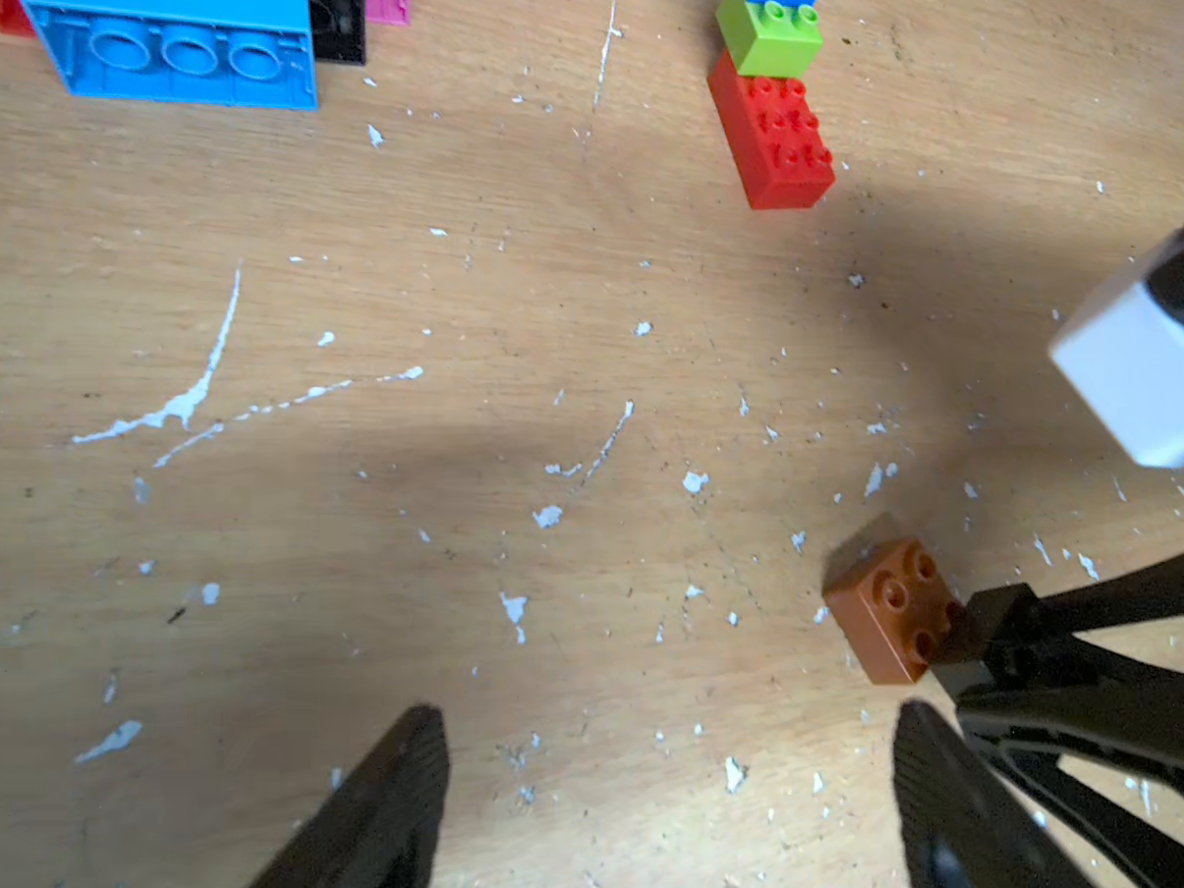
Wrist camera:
Which side of the blue brick located at column 151, row 27, right or left from the camera's view, is farther from the lime green brick located at column 773, row 40 for a hand to reach in? Answer in JSON.

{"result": "left"}

Scanning the image like a line of Arabic text, which would you come to first, the lime green brick located at column 773, row 40 or the blue brick located at column 151, row 27? Answer in JSON.

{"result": "the lime green brick"}

